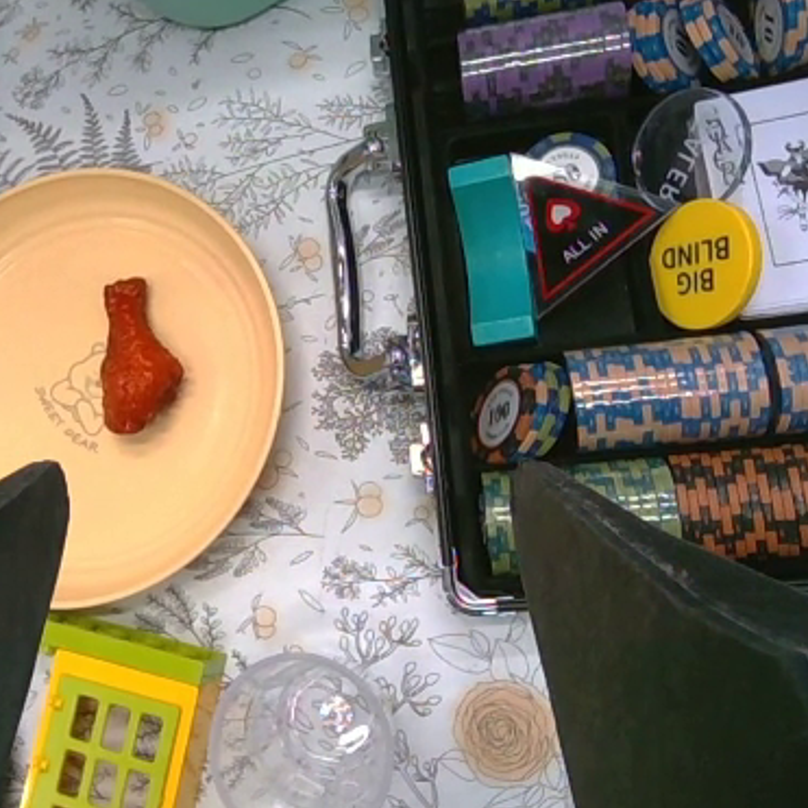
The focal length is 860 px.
[INFO] nearer jaws the orange plate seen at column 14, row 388 vs the red drumstick: red drumstick
[INFO] fingertips to the yellow block along approach axis (centimetres): 1.1
[INFO] the yellow block lateral side relative to the gripper: left
